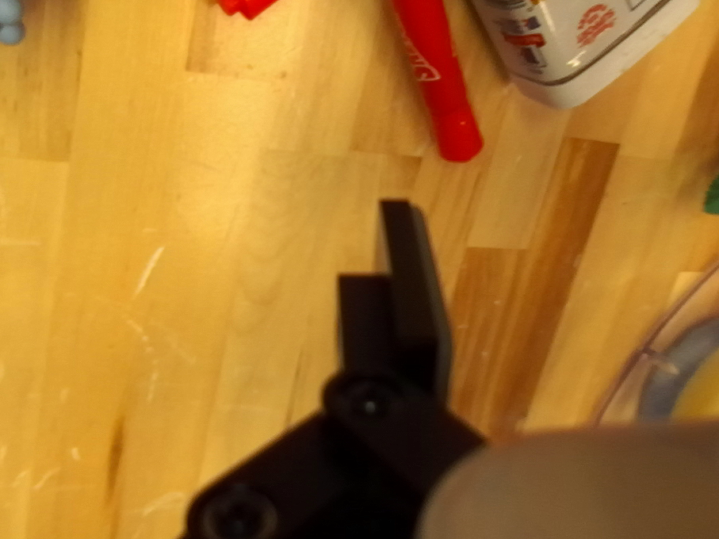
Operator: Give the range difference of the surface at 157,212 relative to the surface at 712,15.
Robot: -8.7 cm
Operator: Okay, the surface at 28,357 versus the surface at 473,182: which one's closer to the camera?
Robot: the surface at 28,357
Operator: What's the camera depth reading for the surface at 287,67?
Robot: 30.2 cm
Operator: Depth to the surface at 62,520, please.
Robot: 33.7 cm
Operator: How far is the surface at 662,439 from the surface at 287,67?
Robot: 24.5 cm
